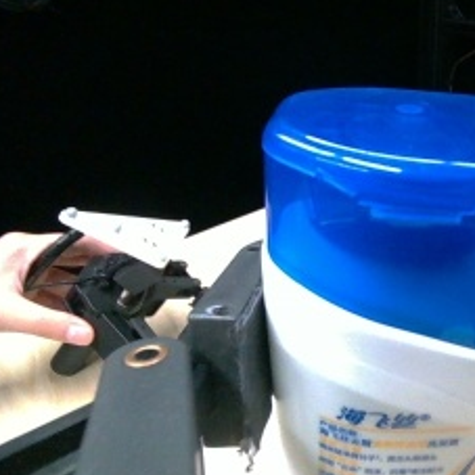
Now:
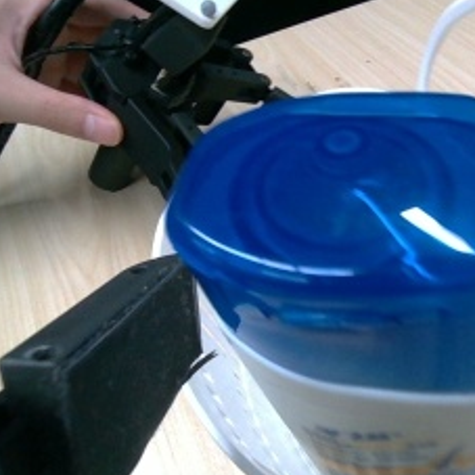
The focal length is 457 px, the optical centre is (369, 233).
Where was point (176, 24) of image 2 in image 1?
[139, 265]
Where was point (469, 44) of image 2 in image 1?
hidden
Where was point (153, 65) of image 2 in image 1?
[119, 288]
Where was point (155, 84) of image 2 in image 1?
[120, 300]
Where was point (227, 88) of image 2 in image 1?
[169, 291]
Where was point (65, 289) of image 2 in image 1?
hidden
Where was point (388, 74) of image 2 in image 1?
hidden
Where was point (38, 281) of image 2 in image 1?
out of view
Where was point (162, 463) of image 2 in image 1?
out of view
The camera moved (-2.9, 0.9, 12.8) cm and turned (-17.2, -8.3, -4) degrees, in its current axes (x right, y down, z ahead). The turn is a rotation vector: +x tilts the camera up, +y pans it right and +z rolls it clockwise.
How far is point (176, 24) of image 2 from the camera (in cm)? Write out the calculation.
Match in image 1: (139, 265)
Lens distortion: small
Corrected for the turn = (139, 265) rotated by (17.2, 8.3, 4) degrees = (215, 114)
Parallax in y = 114 - 24 = 90 px
Pixels from centre = 114 - 233 = -119 px
Depth = (focal length * move down - pixels from centre * move ahead) / parallax = (457 * 0.9 - (-119) * 12.8) / 90 = (411.3 - (-1523.2)) / 90 = 1934.5 / 90 = 21.5 cm
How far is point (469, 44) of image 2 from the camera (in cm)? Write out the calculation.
Match in image 1: hidden, so can't triangulate
Estimated depth: about 40.3 cm
